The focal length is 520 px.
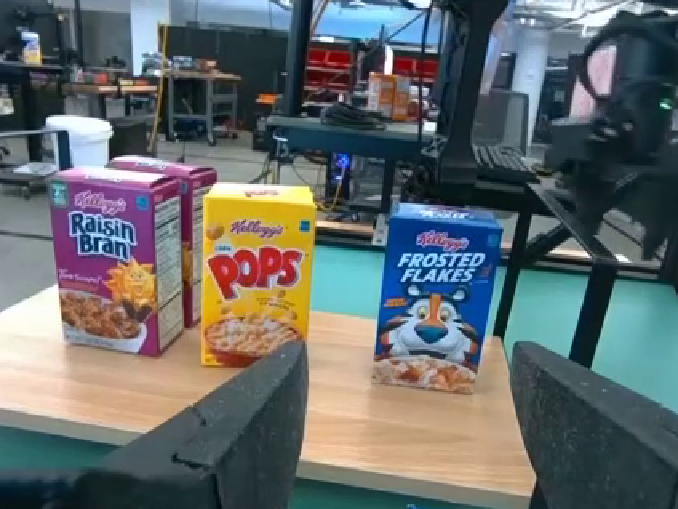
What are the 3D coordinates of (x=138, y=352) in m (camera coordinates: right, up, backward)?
(-0.143, -0.071, -0.374)

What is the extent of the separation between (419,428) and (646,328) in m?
0.385

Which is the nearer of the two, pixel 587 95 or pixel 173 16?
pixel 587 95

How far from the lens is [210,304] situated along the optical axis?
351 millimetres

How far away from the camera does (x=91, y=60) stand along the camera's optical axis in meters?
3.616

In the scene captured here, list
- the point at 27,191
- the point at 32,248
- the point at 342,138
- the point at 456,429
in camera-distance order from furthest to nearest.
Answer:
the point at 27,191 → the point at 32,248 → the point at 342,138 → the point at 456,429

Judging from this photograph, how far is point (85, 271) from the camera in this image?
1.182 ft

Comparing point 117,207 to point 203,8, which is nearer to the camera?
point 117,207

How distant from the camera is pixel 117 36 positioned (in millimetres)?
3583

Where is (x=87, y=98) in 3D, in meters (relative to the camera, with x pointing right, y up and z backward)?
(-1.651, 1.022, -3.504)

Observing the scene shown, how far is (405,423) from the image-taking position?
1.013 ft

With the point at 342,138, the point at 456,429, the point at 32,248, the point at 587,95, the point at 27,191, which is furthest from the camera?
the point at 27,191

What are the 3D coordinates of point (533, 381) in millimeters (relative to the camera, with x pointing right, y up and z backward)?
(35, -23, -91)

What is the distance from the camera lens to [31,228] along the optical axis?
2.749 meters

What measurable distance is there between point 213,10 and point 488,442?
3819 millimetres

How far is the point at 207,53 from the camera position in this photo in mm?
3617

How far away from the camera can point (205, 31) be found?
357.3 cm

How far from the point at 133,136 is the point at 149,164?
3.100 meters

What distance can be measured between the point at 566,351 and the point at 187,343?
0.358 meters

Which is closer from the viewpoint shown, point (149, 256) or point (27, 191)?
point (149, 256)

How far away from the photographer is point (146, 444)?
0.208 ft

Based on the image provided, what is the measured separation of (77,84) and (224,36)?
0.988 meters

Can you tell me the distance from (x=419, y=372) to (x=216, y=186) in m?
0.184
